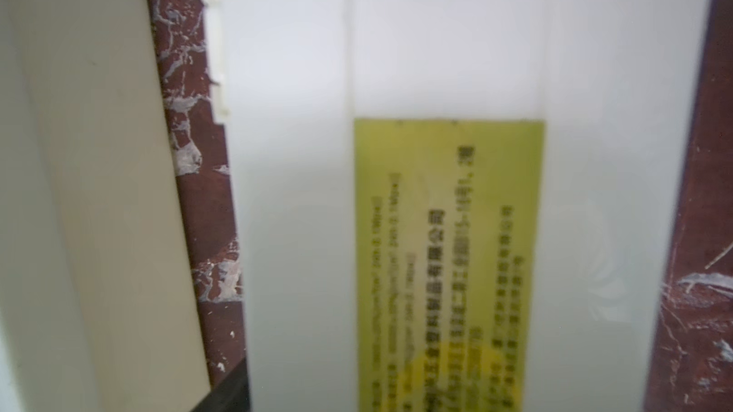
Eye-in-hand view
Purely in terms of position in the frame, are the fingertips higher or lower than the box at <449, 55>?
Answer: The fingertips are lower in the frame.
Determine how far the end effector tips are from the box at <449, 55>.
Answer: About 3.3 in from the box at <449, 55>.
